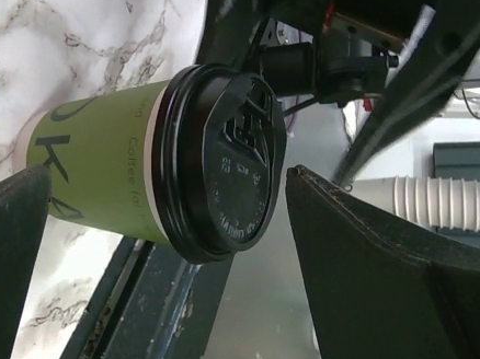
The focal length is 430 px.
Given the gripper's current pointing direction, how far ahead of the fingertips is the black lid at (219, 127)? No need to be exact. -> Approximately 0.03 metres
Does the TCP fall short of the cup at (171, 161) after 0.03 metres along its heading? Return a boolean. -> False
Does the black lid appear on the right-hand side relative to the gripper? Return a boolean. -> True
